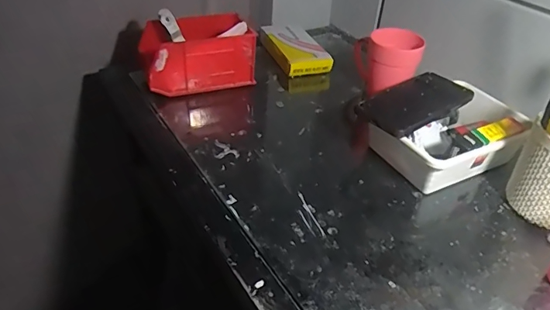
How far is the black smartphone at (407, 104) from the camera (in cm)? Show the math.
Edges: (355, 111), (473, 92)
Actual size across the view: about 15.6 cm
Apparent size = sqrt((473 - 355)^2 + (111 - 92)^2) = 120 px
Focal length: about 450 px
Depth = focal length * actual size / apparent size = 450 * 15.6 / 120 = 58.5 cm
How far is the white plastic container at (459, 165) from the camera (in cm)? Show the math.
Edges: (368, 143), (530, 121)
Actual size across the view: about 21.4 cm
Apparent size = sqrt((530 - 368)^2 + (143 - 121)^2) = 163 px
Depth = focal length * actual size / apparent size = 450 * 21.4 / 163 = 59.1 cm
